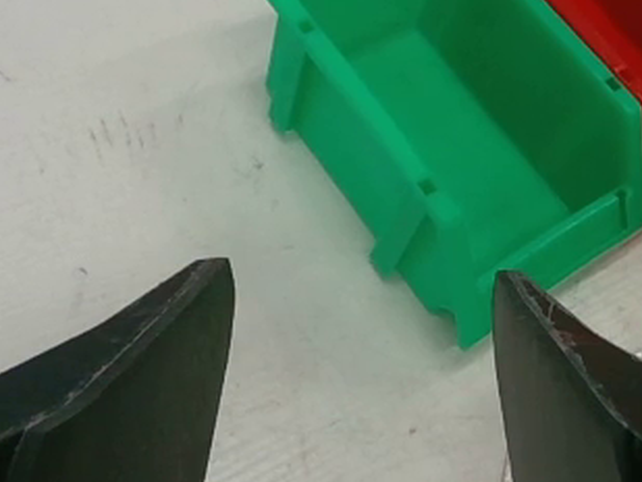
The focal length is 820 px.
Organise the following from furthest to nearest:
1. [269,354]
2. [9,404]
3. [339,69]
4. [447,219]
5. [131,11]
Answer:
[131,11] > [269,354] > [339,69] > [447,219] > [9,404]

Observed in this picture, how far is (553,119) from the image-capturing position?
39.6cm

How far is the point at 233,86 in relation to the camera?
1.381 ft

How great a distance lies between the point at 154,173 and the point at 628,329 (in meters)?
0.242

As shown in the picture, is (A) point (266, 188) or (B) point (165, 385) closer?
(B) point (165, 385)

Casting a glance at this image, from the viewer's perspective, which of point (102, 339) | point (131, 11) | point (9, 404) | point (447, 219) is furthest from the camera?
point (131, 11)

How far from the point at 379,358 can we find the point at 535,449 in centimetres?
26.4

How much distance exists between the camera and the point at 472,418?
363 mm

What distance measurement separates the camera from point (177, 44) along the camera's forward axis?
0.427 metres

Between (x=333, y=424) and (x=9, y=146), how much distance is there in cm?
19.5

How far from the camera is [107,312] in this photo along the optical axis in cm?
35.9

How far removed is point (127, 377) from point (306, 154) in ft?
1.047

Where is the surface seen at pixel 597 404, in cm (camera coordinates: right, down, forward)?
(2.9, 1.7, 8.3)

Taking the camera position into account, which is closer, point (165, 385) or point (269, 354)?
point (165, 385)

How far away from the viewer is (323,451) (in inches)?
13.64

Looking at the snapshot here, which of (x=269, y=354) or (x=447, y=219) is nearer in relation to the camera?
(x=447, y=219)

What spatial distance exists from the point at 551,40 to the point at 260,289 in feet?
0.584

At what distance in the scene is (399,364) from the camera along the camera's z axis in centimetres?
36.9

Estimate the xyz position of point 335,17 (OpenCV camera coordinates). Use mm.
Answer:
(8, -112, 403)

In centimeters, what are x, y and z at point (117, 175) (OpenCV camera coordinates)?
(-9.4, -3.1, 38.8)

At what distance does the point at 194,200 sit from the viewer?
38.9cm

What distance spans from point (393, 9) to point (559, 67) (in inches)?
3.93

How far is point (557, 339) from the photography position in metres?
0.103
